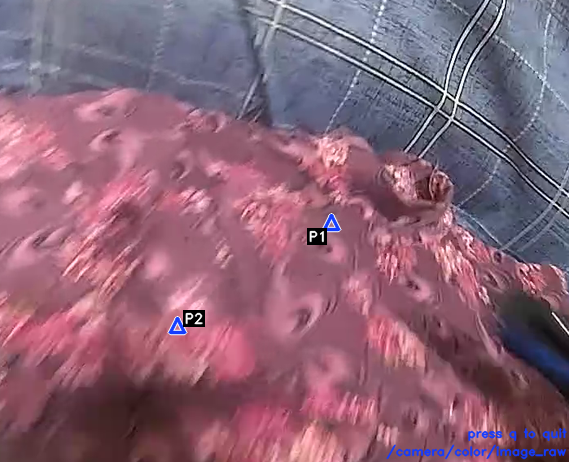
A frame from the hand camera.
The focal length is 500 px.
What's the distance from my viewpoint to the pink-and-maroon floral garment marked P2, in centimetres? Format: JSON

{"result_cm": 20.3}

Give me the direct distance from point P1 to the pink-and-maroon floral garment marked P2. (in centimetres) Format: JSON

{"result_cm": 13.5}

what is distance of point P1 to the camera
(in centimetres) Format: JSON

{"result_cm": 30.6}

